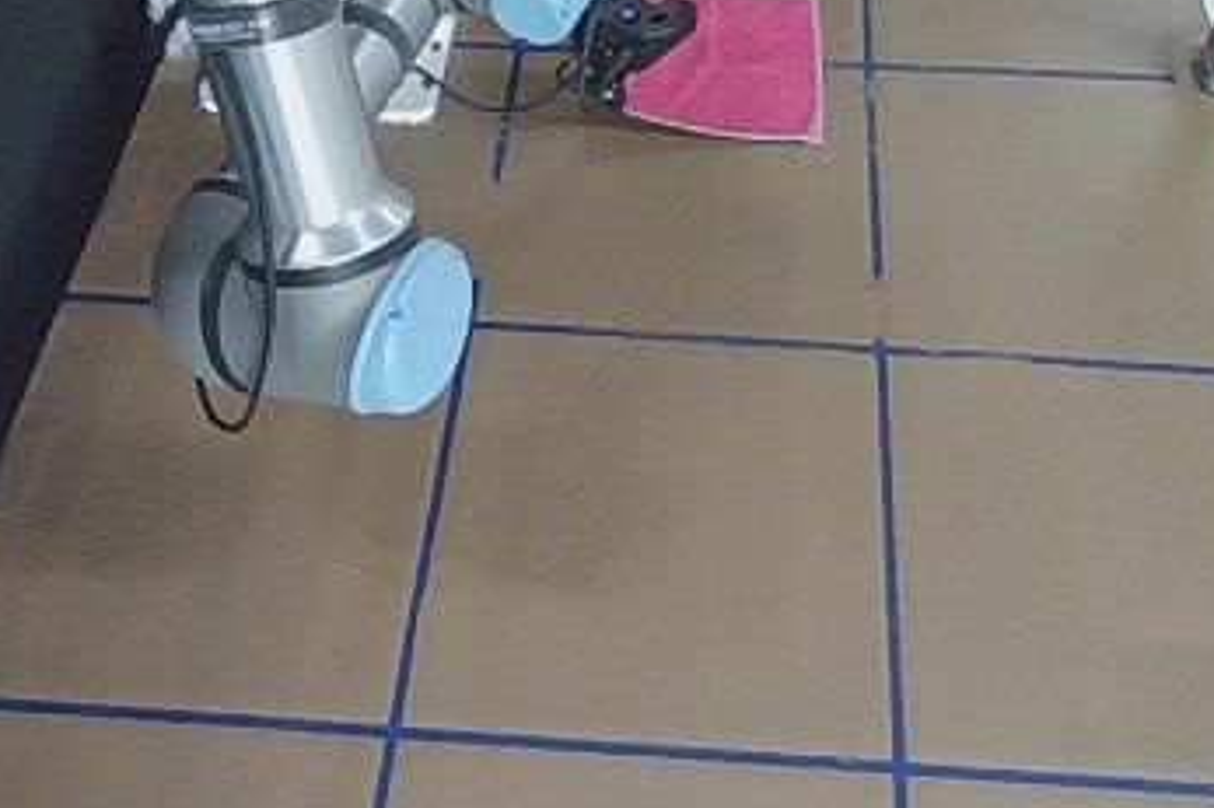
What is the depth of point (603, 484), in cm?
114.8
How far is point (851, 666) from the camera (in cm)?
105.3
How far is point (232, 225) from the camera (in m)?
0.884
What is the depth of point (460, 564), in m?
1.103
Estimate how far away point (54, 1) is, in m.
1.388
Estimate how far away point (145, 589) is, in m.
1.092
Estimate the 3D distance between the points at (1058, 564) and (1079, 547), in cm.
2.7
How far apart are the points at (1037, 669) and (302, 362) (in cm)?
63.6
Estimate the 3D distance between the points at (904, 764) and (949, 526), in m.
0.218
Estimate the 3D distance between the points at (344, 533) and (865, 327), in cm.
52.7
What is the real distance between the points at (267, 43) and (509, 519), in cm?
52.3
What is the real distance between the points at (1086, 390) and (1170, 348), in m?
0.100
